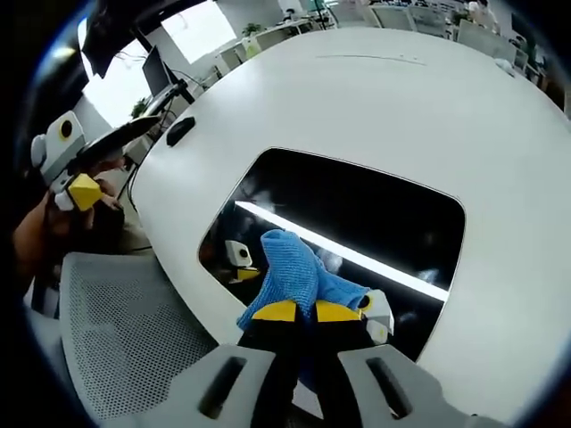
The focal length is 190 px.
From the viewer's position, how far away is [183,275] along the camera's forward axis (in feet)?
0.624

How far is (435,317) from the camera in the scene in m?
0.091

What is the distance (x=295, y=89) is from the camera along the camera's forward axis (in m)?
0.300

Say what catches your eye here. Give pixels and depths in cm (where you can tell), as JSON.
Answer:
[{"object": "mirror", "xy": [374, 205]}, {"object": "blue cloth", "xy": [290, 267], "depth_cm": 10.0}]

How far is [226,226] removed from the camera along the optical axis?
193 millimetres

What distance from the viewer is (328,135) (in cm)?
20.8

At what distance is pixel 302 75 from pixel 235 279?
0.413 meters

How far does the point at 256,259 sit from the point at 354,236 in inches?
3.41

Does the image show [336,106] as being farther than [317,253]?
Yes

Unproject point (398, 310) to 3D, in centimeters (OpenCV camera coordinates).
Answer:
(7.3, 6.7, 10.5)

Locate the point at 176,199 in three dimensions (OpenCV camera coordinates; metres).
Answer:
(-0.196, -0.028, 0.267)

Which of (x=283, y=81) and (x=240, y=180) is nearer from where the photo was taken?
(x=240, y=180)

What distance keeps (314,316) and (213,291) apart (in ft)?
0.412

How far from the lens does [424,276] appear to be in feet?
0.354

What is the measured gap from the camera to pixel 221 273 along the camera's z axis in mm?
170

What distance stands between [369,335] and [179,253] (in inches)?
9.12

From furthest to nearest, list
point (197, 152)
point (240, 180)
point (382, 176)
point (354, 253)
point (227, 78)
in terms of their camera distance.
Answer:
point (227, 78), point (197, 152), point (240, 180), point (382, 176), point (354, 253)

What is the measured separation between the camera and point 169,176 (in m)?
0.324
